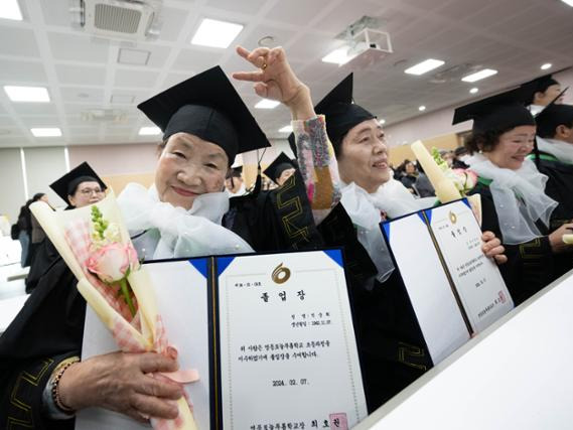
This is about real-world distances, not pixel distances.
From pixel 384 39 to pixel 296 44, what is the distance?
60.9 inches

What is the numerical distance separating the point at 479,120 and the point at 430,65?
6.83m

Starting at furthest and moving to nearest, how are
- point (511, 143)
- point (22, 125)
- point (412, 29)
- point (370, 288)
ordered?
point (22, 125) → point (412, 29) → point (511, 143) → point (370, 288)

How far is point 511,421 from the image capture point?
57cm

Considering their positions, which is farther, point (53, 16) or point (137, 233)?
point (53, 16)

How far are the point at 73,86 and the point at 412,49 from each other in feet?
22.0

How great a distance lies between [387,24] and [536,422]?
241 inches

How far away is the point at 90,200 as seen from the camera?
327cm

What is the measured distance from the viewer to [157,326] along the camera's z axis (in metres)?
0.70

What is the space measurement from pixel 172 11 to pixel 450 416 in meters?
4.85

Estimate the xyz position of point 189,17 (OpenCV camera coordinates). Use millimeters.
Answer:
(-1307, -2654, 4204)

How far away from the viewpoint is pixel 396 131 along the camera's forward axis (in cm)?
1481

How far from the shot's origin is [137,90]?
20.6ft

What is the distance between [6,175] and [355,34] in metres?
10.4

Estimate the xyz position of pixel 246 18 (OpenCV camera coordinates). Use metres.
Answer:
(-0.57, -2.77, 4.44)

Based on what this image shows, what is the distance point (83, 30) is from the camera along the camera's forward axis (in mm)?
4099

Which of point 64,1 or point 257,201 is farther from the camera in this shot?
point 64,1

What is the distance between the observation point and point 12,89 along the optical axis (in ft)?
18.2

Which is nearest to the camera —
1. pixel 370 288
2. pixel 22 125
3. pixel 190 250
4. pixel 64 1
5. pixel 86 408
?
pixel 86 408

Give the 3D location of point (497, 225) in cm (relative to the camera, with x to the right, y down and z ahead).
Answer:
(112, 5, 173)

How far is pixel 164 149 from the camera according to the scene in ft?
4.01

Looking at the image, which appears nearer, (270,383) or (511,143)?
(270,383)

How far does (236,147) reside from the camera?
1.33 metres
